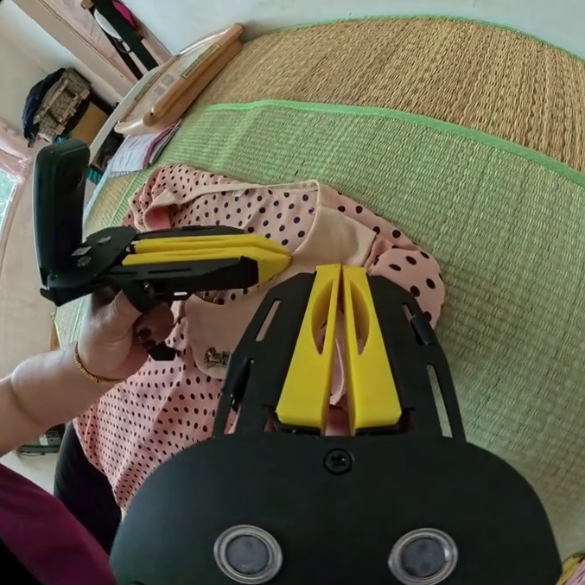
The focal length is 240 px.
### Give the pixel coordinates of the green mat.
x=525, y=259

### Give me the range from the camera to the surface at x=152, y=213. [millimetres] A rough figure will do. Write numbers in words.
Three hundred twenty-eight millimetres.

